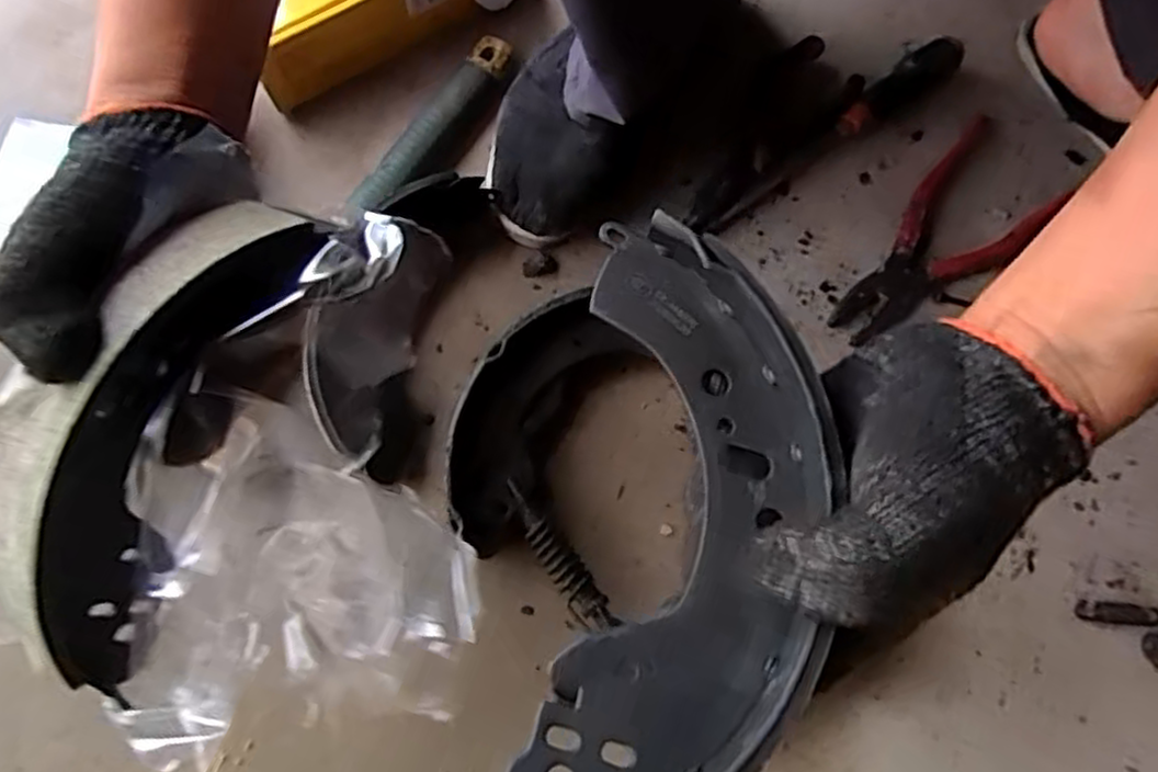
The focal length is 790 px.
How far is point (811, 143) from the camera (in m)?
0.554
